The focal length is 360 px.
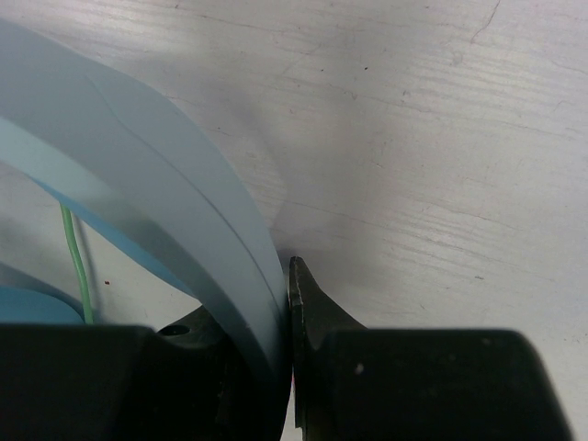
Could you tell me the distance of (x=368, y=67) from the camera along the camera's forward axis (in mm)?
117

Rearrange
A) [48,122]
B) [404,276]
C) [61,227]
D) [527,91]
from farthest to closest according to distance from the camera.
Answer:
[61,227], [404,276], [527,91], [48,122]

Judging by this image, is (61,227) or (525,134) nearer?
(525,134)

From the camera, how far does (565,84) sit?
0.108 m

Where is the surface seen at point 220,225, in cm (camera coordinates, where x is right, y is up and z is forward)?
(-1.5, 0.0, 7.4)

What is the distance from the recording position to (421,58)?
0.370 feet

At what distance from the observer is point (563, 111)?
11.1 centimetres

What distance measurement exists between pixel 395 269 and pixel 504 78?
7.5 cm

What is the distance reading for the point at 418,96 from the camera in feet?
0.384

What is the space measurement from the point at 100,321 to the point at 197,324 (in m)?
0.136

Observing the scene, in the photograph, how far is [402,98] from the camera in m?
0.118

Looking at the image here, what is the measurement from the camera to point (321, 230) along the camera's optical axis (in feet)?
0.467

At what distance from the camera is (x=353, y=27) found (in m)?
0.113

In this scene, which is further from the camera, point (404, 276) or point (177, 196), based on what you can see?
point (404, 276)

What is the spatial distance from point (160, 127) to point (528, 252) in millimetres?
131

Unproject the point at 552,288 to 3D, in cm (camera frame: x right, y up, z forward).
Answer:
(9.7, -2.4, 13.4)

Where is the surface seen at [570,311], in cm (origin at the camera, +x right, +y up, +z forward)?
(10.6, -3.3, 13.7)

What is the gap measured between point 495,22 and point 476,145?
0.036 meters

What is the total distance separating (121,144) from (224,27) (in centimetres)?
7.9

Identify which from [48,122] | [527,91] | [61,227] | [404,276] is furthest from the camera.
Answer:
[61,227]

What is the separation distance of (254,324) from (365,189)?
7.5 centimetres

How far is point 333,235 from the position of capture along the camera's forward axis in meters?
0.143

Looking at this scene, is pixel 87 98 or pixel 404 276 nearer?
pixel 87 98
